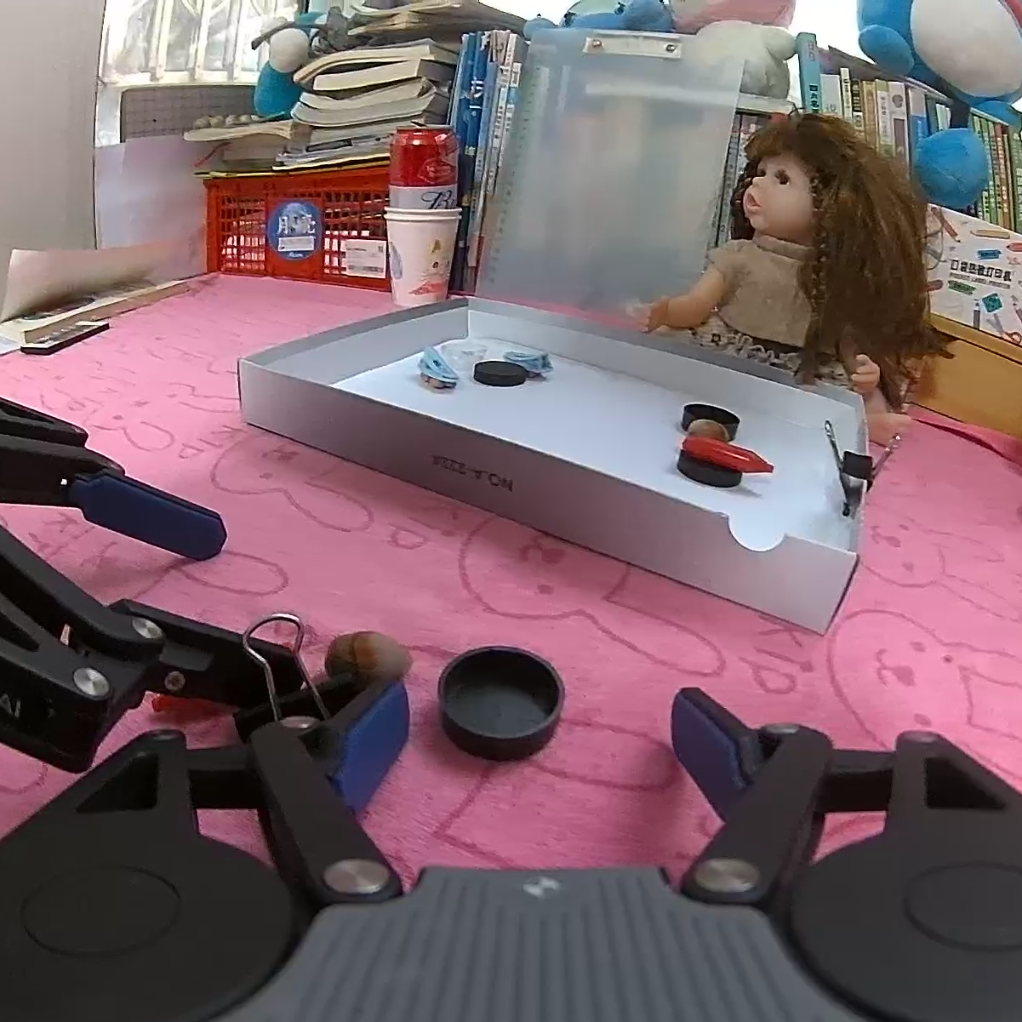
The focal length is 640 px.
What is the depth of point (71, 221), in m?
0.541
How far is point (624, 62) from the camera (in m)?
0.479
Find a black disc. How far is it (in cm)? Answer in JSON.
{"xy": [501, 374], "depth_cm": 38.6}
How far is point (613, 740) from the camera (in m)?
0.168
